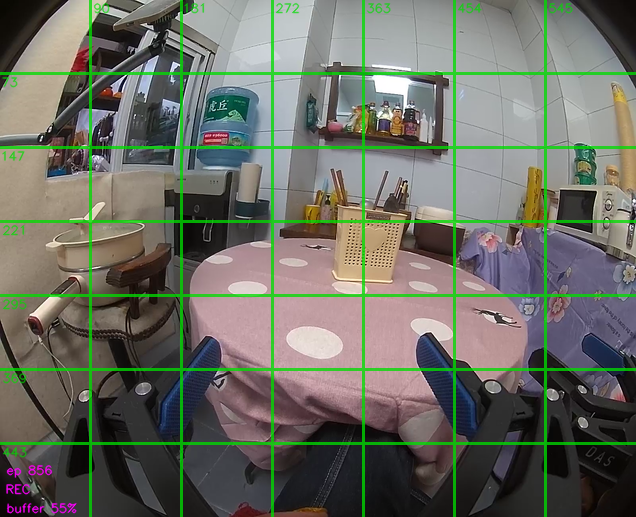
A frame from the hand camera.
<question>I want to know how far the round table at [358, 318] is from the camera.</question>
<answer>Depth: 36.7 centimetres.</answer>
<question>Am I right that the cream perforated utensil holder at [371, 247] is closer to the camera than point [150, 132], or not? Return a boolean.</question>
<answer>True</answer>
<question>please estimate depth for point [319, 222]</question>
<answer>Depth: 140.7 centimetres.</answer>
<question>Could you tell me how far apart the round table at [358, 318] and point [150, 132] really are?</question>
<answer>I'd say 124.2 centimetres.</answer>
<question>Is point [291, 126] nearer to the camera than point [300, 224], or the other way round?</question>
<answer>Point [291, 126] is closer.</answer>
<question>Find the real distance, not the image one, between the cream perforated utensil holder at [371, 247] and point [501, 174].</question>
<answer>Straight line: 133.5 centimetres.</answer>
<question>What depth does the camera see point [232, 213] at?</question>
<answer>I'd say 99.6 centimetres.</answer>
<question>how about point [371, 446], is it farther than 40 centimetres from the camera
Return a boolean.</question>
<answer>False</answer>
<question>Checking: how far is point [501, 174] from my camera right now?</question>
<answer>Roughly 113.3 centimetres from the viewpoint.</answer>
